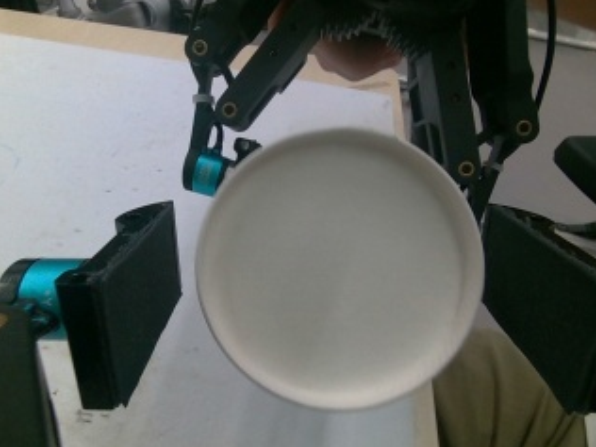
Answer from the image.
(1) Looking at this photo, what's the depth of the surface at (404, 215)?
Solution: 3.2 in.
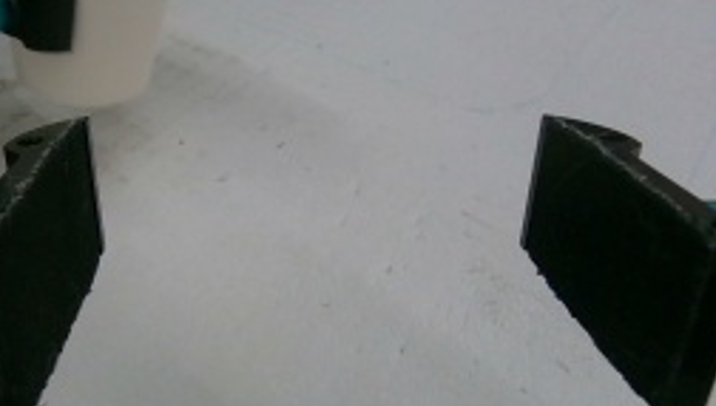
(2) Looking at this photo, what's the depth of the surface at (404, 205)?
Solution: 9.9 in.
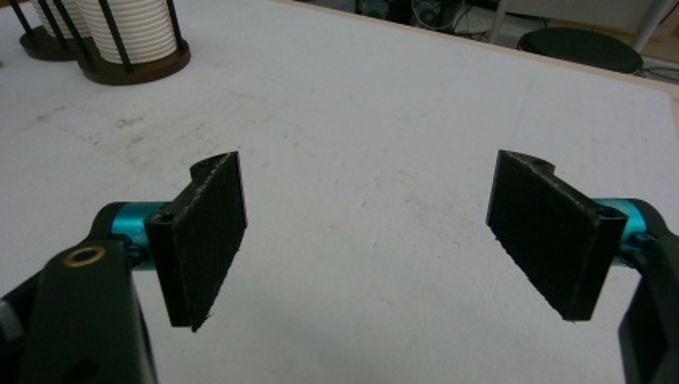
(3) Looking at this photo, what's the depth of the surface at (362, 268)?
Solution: 7.7 in.
